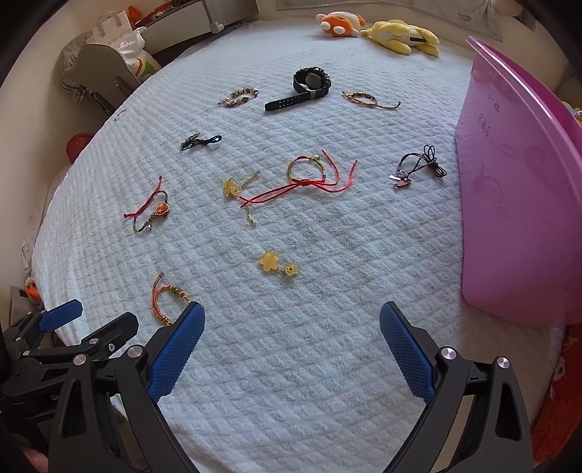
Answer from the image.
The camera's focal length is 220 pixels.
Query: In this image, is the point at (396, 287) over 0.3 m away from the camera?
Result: No.
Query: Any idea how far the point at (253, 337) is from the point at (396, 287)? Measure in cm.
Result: Roughly 14.3 cm in a straight line.
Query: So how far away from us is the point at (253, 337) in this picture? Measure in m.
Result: Somewhere near 0.196 m.
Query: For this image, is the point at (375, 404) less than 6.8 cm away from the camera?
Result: No.
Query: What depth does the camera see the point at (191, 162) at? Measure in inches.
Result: About 11.5 in.
